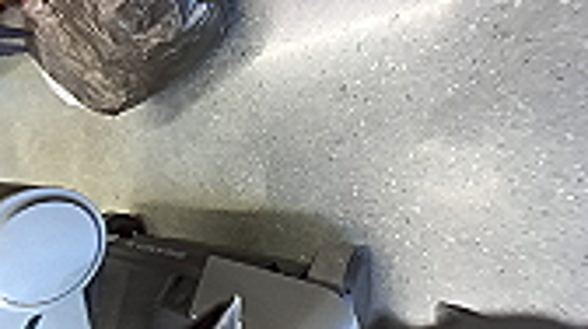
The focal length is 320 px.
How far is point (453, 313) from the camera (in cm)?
10.0
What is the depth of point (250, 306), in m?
0.372
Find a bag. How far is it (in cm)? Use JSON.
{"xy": [127, 50], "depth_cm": 52.4}
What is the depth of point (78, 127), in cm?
89.0
